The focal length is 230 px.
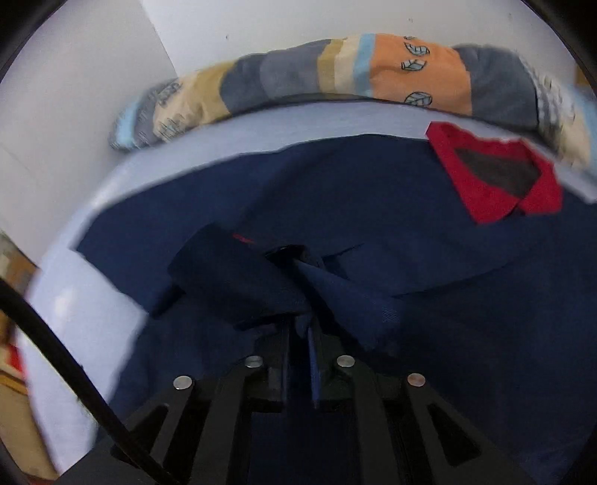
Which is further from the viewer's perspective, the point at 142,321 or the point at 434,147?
the point at 434,147

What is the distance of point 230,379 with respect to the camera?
64mm

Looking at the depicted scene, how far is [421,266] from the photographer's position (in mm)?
123

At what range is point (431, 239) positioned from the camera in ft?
0.440

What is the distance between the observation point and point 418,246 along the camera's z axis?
132 mm

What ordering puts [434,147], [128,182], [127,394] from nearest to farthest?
[127,394] → [434,147] → [128,182]

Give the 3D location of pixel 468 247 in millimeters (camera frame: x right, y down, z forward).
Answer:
(116, -6, 123)

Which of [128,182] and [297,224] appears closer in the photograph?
[297,224]

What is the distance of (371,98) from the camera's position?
32.3cm

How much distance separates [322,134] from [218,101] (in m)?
0.304

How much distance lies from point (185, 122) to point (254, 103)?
21.6 centimetres

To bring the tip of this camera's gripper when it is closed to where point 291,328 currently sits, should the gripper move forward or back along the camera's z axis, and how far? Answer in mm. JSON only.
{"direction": "back", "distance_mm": 28}

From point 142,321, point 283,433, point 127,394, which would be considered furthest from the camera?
point 142,321

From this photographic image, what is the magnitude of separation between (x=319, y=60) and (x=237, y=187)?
0.289 m

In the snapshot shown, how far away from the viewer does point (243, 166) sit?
25.7cm

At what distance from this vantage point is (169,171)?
1.196ft

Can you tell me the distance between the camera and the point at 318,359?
7.7cm

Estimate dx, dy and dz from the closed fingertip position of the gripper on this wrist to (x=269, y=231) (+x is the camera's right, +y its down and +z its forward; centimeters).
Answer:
(-2.0, -5.5, 4.1)

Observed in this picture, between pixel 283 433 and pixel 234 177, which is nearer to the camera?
pixel 283 433

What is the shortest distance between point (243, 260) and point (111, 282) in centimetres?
20.9

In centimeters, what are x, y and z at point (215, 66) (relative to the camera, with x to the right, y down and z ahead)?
(-19.6, -47.3, 40.0)

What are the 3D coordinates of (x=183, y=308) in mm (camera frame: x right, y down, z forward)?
(-82, 38, 154)

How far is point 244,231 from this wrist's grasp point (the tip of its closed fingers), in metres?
0.083

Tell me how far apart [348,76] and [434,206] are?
0.294 m

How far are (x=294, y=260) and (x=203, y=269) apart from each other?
49 millimetres

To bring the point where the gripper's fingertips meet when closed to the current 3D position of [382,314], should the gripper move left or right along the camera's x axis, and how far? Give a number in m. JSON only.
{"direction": "right", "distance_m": 0.040}

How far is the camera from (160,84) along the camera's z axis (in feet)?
1.642
